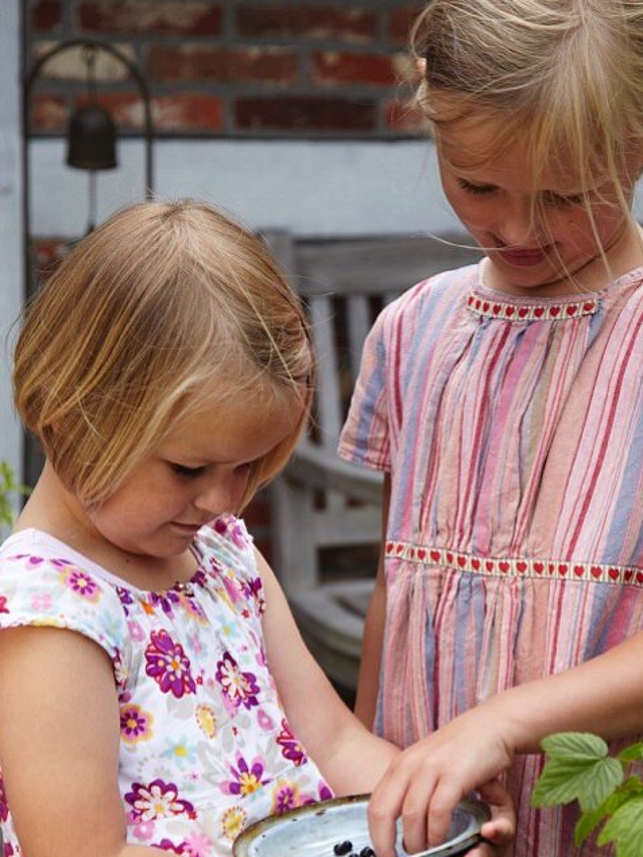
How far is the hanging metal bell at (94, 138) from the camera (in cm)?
337.5
